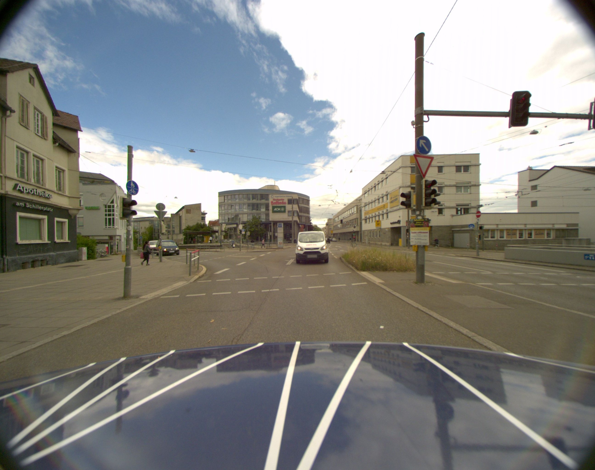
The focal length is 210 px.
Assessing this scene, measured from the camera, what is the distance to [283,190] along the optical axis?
2851 inches

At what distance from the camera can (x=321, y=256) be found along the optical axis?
12.7 m

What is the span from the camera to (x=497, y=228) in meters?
30.2

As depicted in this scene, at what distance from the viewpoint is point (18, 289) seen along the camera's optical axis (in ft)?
25.6

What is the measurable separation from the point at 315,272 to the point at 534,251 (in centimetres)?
1464

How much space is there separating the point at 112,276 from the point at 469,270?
1729cm

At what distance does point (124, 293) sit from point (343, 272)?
8.14m

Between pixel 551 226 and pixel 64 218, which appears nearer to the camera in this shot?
pixel 64 218

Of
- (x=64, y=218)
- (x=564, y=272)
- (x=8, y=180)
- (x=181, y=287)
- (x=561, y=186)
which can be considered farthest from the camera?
(x=561, y=186)

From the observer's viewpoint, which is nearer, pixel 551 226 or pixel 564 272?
pixel 564 272

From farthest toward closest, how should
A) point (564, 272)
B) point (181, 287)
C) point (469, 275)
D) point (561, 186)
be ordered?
1. point (561, 186)
2. point (564, 272)
3. point (469, 275)
4. point (181, 287)

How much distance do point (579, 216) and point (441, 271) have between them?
46.4 metres

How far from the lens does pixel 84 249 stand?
1906 cm

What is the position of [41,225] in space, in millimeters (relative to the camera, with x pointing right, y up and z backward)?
(-16985, 804, -13798)

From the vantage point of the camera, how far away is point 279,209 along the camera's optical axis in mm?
61505

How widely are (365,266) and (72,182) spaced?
918 inches

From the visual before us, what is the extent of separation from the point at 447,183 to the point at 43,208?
45.9m

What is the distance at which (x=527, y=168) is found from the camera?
136ft

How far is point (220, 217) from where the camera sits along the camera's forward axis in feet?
243

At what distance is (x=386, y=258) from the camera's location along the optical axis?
9666 mm

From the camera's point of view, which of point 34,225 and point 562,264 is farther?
point 34,225

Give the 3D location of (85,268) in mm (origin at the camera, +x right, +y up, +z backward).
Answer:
(-14356, -2075, -14050)

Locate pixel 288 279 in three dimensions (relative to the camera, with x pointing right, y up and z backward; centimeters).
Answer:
(-41, -170, -841)
